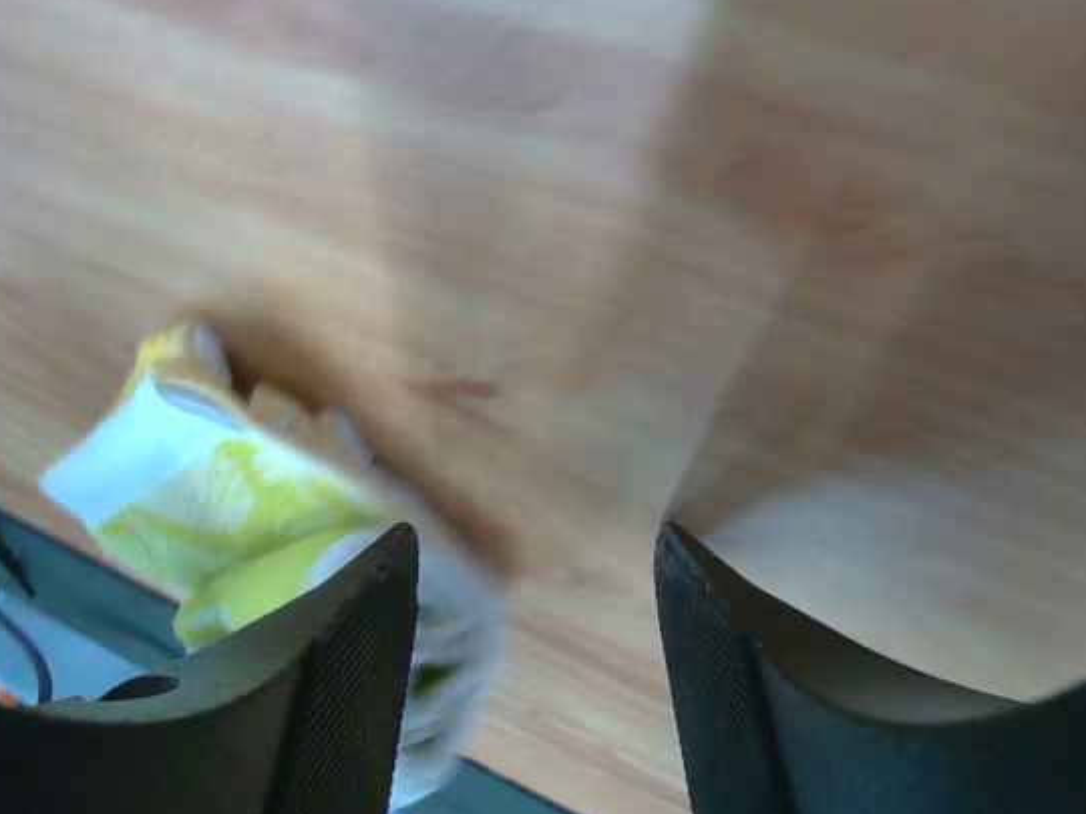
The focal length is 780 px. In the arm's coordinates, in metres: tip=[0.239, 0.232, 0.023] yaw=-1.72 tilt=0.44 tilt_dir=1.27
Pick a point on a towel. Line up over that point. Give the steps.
Towel: pixel (228, 499)
Going straight down, the gripper lands at: (561, 502)
Gap right in the picture ≈ -0.075 m
Gap up in the picture ≈ -0.017 m
Picture right, in the arm's axes = (cos(yaw), sin(yaw)) = (cos(-1.72), sin(-1.72)) = (-0.149, -0.989)
Picture up, in the arm's axes = (-sin(yaw), cos(yaw)) = (0.989, -0.149)
Move = gap right · picture right + gap up · picture up = -0.075 · (-0.149, -0.989) + (-0.017) · (0.989, -0.149) = (-0.006, 0.077) m
New position = tip + move = (0.239, 0.232) + (-0.006, 0.077) = (0.233, 0.309) m
Distance to move = √((-0.006)² + 0.077²) = 0.077 m
Lined up to begin with (within 0.02 m)? 0.077 ≥ 0.02, so no
